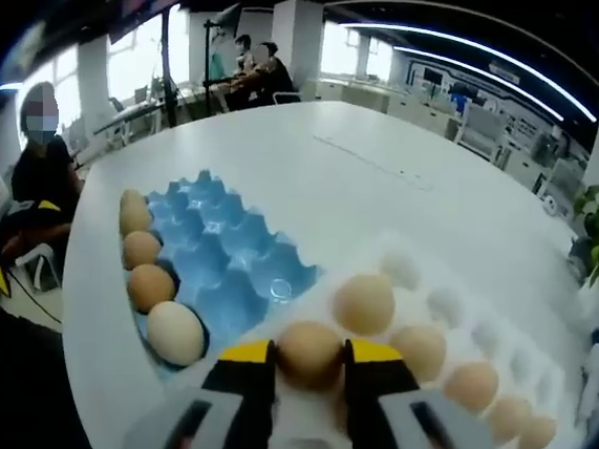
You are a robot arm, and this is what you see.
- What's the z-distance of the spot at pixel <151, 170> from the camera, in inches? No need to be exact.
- 15 inches
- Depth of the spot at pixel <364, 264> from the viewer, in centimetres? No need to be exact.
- 17 centimetres
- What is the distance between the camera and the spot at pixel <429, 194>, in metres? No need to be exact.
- 0.35 metres
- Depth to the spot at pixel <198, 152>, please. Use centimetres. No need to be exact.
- 44 centimetres
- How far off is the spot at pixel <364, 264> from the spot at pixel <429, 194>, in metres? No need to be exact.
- 0.27 metres
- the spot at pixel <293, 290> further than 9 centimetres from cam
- Yes
